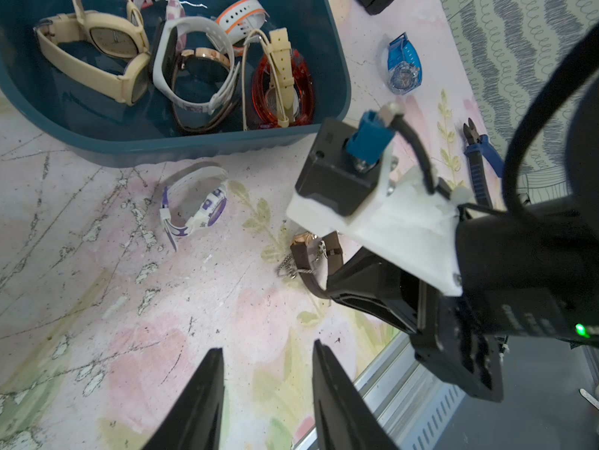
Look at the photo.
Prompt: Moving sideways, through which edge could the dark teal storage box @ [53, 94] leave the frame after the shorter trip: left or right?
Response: left

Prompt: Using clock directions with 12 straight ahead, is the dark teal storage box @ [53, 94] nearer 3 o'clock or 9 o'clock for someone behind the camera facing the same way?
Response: 9 o'clock

